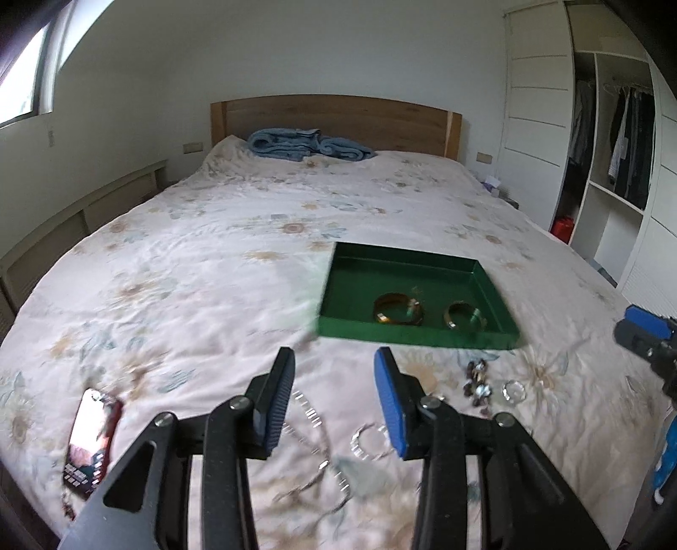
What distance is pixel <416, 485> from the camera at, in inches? 7.2
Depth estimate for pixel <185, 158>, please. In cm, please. 163.1
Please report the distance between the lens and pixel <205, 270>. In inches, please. 17.9
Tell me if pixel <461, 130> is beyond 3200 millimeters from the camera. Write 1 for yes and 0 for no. 0
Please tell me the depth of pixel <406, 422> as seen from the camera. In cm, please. 7.1
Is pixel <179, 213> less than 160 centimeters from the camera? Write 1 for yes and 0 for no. 1
